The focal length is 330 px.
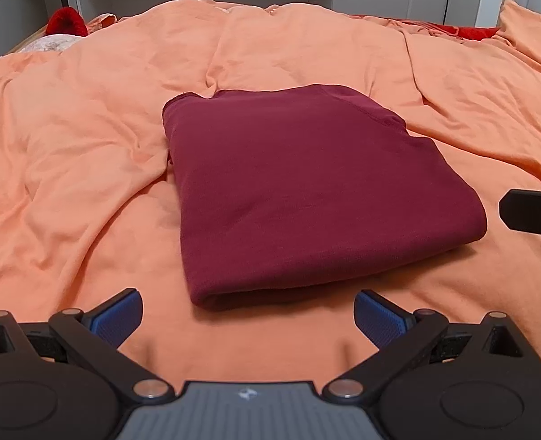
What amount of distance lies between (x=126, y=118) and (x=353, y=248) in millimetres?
335

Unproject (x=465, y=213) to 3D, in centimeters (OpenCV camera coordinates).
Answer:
(13.6, -0.4, 20.2)

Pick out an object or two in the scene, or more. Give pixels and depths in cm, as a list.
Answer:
- orange duvet [22,170]: 29.9 cm
- dark red garment [308,188]: 22.8 cm

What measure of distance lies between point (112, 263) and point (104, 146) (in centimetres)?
17.7

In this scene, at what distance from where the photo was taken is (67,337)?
7.4cm

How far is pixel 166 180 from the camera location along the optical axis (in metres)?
0.294

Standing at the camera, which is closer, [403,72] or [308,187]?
[308,187]

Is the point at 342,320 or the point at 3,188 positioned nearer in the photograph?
the point at 342,320

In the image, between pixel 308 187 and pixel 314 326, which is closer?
pixel 314 326

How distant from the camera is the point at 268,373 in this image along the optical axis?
164 millimetres

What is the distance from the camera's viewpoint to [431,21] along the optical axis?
1.629 m

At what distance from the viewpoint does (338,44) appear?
511 mm

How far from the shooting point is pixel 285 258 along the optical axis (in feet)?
0.607

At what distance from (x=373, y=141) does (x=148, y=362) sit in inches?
9.36

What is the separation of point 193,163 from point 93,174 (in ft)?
0.356

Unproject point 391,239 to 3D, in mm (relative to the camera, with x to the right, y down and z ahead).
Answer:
(74, 12, 195)

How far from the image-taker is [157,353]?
6.66 inches

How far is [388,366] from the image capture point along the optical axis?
69 millimetres
